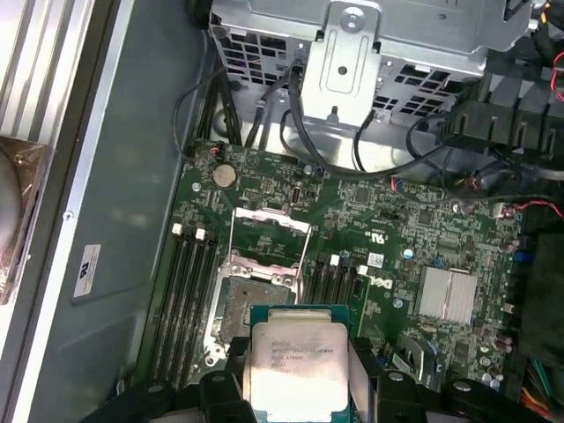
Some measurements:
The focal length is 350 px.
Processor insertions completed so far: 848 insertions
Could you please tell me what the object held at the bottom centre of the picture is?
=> A computer processor (CPU)
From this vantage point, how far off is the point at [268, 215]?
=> About 310 millimetres.
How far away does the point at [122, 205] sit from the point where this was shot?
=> Close to 221 millimetres.
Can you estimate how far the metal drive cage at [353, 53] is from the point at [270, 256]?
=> About 173 millimetres apart.
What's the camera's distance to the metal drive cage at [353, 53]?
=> The camera is 236 millimetres from the metal drive cage at [353, 53].
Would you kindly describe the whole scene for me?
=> The photo looks into an open computer case with a green circuit board, dark memory slots and a metal cage with perforated panels at the top. Black cables run across the upper part, with a few coloured wires on the right. At the bottom, a black gripper holds a processor near an open socket on the board.
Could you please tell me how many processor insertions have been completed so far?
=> So far, 848 insertions have been completed.
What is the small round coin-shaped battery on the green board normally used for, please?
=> Keeping the clock and settings powered
